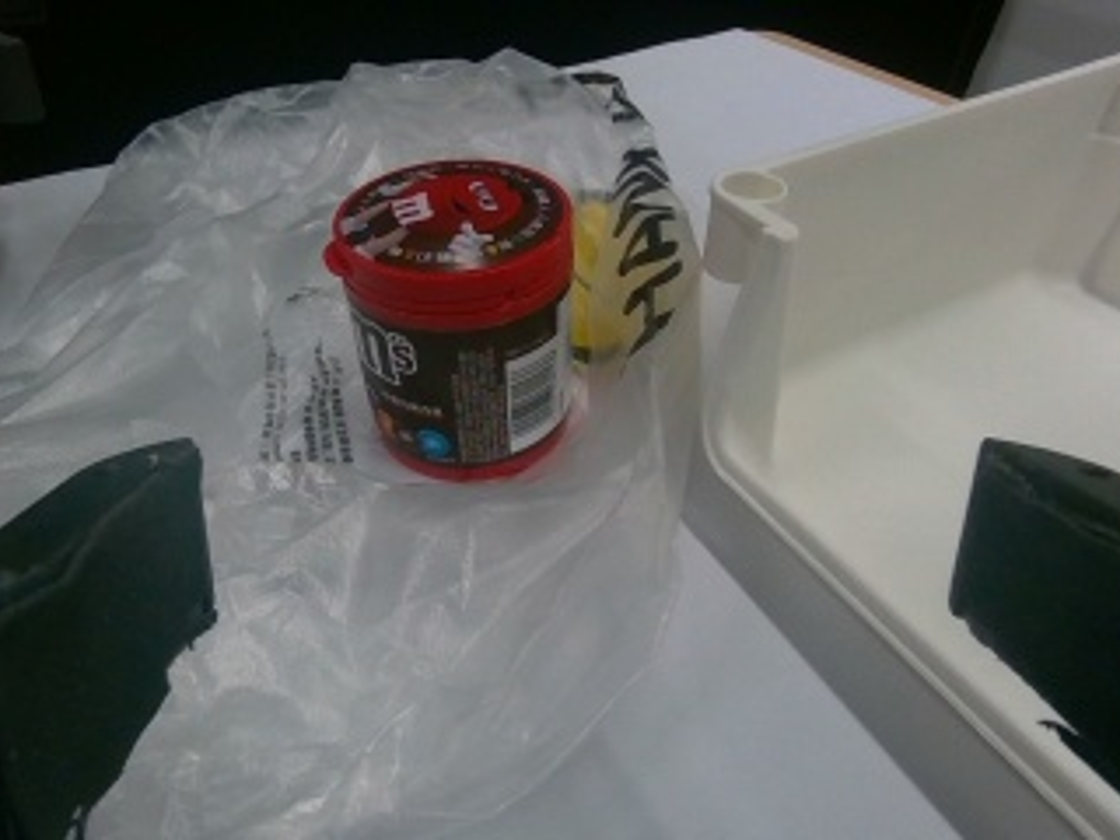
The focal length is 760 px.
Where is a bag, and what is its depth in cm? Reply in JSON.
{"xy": [299, 579], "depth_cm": 16.9}
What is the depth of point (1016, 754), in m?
0.14
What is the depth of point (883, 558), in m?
0.20
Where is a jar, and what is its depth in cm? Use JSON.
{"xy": [460, 316], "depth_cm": 18.8}
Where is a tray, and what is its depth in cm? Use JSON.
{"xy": [894, 316], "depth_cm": 26.6}
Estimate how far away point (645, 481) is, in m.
0.16
